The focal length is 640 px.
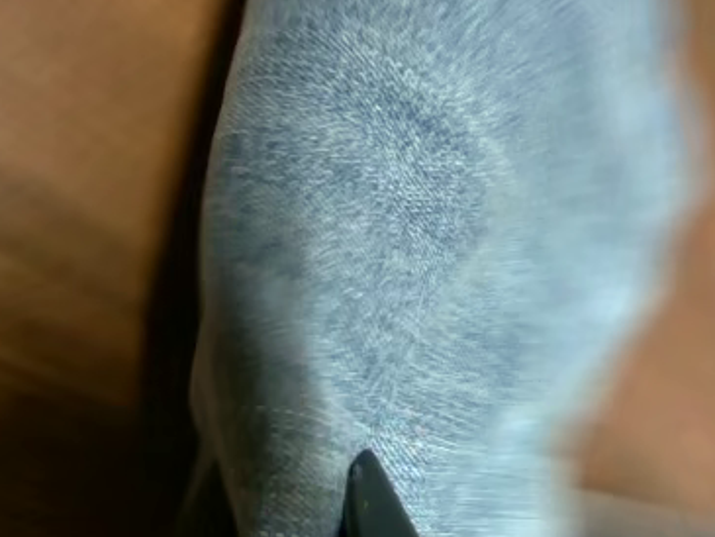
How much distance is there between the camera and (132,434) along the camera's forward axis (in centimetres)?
13.8

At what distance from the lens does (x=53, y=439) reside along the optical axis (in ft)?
0.41

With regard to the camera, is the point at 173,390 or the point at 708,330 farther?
the point at 708,330

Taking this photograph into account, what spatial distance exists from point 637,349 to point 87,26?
255 millimetres

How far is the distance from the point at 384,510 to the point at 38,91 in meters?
0.10

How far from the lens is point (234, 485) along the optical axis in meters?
0.08

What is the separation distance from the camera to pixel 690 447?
326 mm

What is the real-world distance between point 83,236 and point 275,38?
0.06m

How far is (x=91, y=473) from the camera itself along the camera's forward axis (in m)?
0.13

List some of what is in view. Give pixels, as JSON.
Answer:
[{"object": "denim", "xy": [437, 220]}]

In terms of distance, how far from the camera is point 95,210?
0.13m

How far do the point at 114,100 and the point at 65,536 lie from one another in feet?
0.30

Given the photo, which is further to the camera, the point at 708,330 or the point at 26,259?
the point at 708,330

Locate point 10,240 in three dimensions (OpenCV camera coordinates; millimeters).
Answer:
(-69, -6, 120)

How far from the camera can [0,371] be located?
0.12 meters

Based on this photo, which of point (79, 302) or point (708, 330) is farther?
point (708, 330)

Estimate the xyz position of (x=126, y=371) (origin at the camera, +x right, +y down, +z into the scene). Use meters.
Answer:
(-0.051, 0.023, 0.137)

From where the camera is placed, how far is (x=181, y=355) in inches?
5.75
